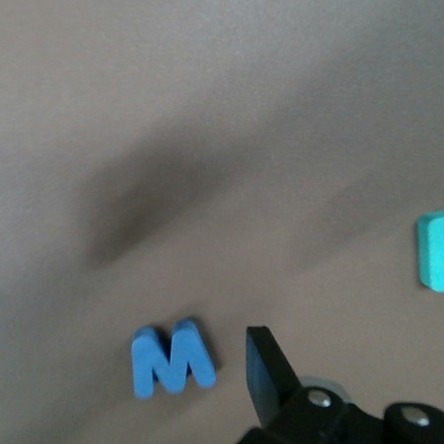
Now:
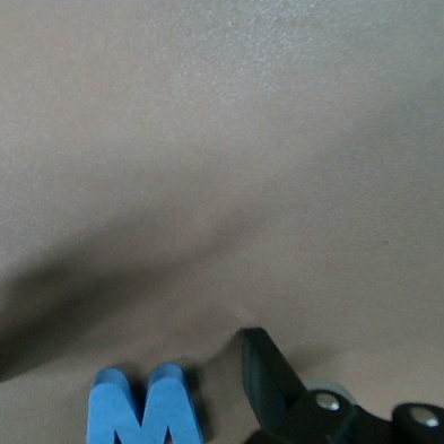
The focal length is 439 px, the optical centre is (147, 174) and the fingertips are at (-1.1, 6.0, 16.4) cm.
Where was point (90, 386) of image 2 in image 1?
[131, 340]
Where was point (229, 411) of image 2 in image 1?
[232, 348]
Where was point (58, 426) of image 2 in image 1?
[112, 370]
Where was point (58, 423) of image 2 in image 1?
[111, 368]
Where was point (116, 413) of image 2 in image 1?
[151, 356]
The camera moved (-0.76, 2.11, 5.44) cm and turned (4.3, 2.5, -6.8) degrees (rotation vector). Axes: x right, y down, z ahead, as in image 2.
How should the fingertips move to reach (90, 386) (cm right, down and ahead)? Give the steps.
In image 1: (131, 340)
Lens distortion: small
Without the rotation = (131, 340) rotated by (-4.3, -2.5, 6.8) degrees = (89, 375)
Disparity in y = 375 - 386 = -11 px
Pixels from centre = 375 - 174 = 201 px
Depth = (focal length * move down - pixels from centre * move ahead) / disparity = (439 * 2.11 - 201 * 5.44) / (-11) = (926.29 - 1093.44) / (-11) = -167.15 / (-11) = 15.2 cm
Right of the camera = (x - centre x) * depth / focal length = (90 - 147) * 15.2 / 439 = -2.0 cm
Down from the camera = (y - centre y) * depth / focal length = (386 - 174) * 15.2 / 439 = 7.3 cm
From the fingertips = (right, down, depth) - fingertips = (-2.0, 7.3, 15.2) - (-1.1, 6.0, 16.4) = (-0.9, 1.3, -1.2) cm
Between the fingers? maybe
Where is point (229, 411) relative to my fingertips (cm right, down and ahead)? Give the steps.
In image 1: (232, 348)
Lens distortion: small
Without the rotation = (232, 348) rotated by (-4.3, -2.5, 6.8) degrees = (191, 394)
Disparity in x = 191 - 229 = -38 px
Pixels from centre = 191 - 147 = 44 px
Depth = (focal length * move right - pixels from centre * move ahead) / disparity = (439 * (-0.76) - 44 * 5.44) / (-38) = (-333.64 - 239.36) / (-38) = -573 / (-38) = 15.1 cm
Right of the camera ~ 2.9 cm
Down from the camera ~ 8.3 cm
From the fingertips = (right, down, depth) - fingertips = (2.9, 8.3, 15.1) - (-1.1, 6.0, 16.4) = (4.0, 2.3, -1.3) cm
Between the fingers? no
